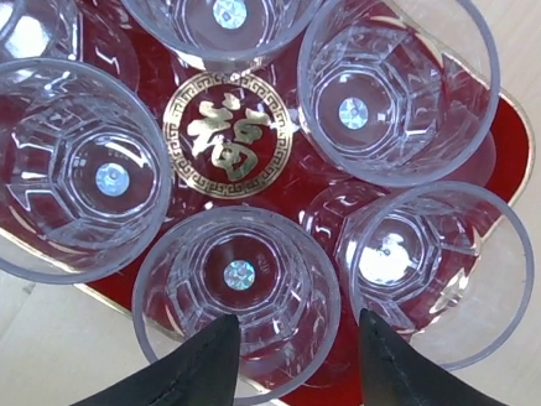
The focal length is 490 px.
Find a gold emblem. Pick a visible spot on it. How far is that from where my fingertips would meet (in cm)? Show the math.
Where the fingertips would meet: pixel (298, 324), depth ≈ 14.9 cm
Gold emblem: pixel (224, 134), depth ≈ 20.9 cm
Forward = object depth − fingertip depth = 20.9 − 14.9 = 6.0 cm
Right of the fingertips ≈ -3.4 cm
Down from the fingertips ≈ -7.3 cm
Total distance = √(forward² + right² + down²) = √(6.0² + (-3.4)² + (-7.3)²) = 10.0 cm
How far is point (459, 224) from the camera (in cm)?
21.4
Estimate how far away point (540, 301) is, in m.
0.248
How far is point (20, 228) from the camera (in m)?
0.199
